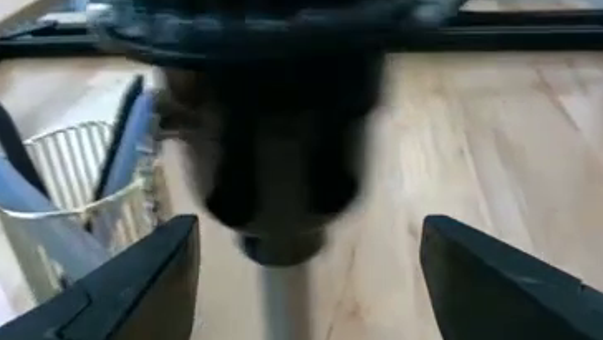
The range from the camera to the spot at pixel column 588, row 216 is 35 centimeters.
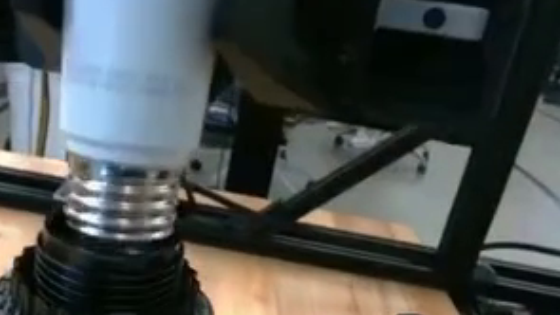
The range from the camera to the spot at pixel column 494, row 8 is 19 centimeters.
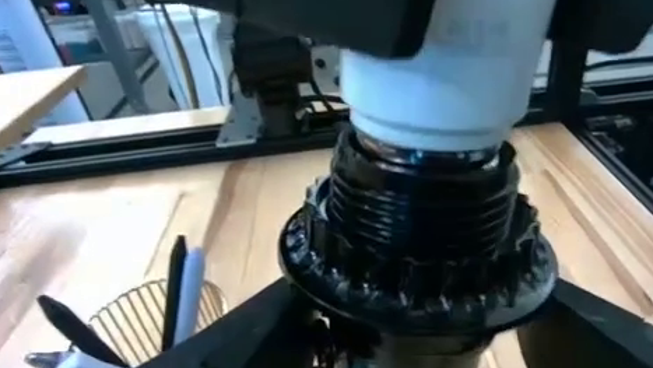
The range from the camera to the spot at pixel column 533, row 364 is 9 centimeters.
